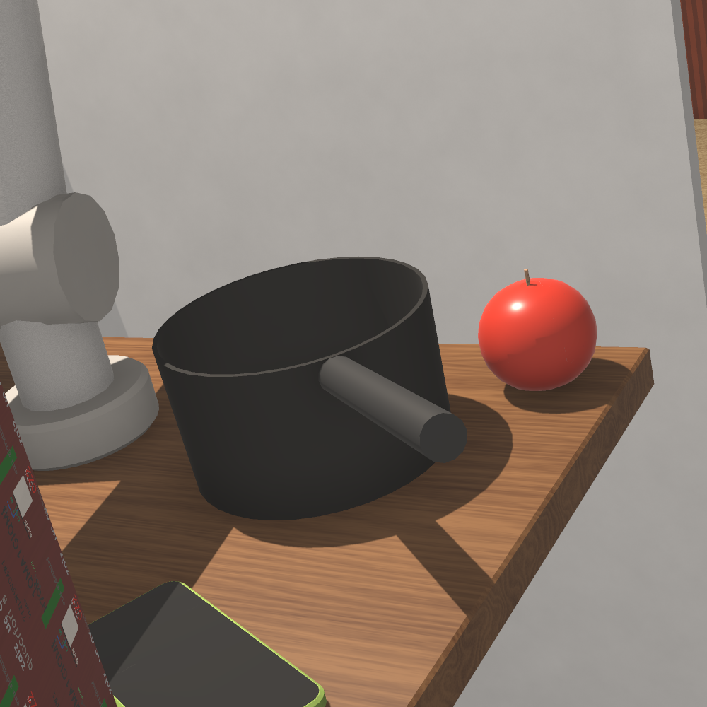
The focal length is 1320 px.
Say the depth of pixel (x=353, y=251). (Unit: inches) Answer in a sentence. From the look of it, pixel (x=353, y=251) is 42.0 in from the camera.
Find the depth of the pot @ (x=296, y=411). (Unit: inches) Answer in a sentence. Looking through the camera, the pot @ (x=296, y=411) is about 28.6 in away.
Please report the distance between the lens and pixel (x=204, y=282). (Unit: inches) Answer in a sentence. Looking through the camera, pixel (x=204, y=282) is about 45.6 in away.
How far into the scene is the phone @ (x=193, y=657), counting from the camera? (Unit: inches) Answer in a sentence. The phone @ (x=193, y=657) is at a depth of 25.3 in.
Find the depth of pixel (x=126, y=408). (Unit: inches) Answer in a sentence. Pixel (x=126, y=408) has a depth from the camera of 35.0 in.
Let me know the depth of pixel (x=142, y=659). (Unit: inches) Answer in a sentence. The z-distance from the camera to pixel (x=142, y=659) is 25.6 in.
